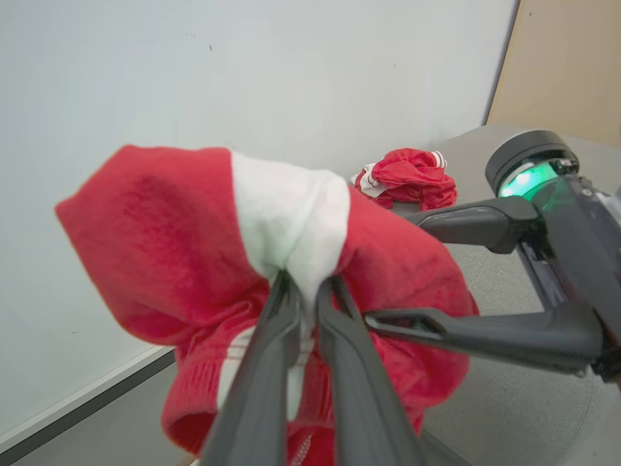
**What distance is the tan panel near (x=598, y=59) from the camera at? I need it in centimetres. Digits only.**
106.8

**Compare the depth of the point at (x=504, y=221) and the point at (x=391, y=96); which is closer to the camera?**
point at (x=504, y=221)

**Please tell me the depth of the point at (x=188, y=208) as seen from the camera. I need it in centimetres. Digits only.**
9.0

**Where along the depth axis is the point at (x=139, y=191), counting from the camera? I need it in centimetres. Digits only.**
8.8

